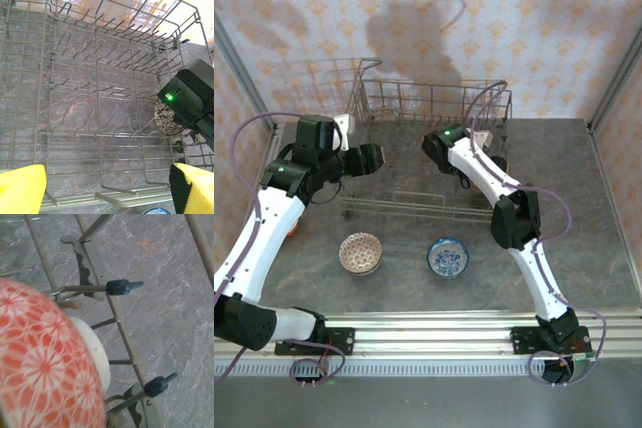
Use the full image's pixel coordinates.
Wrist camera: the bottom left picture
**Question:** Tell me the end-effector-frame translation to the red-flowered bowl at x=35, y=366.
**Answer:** Left by 29 millimeters, up by 23 millimeters, back by 11 millimeters.

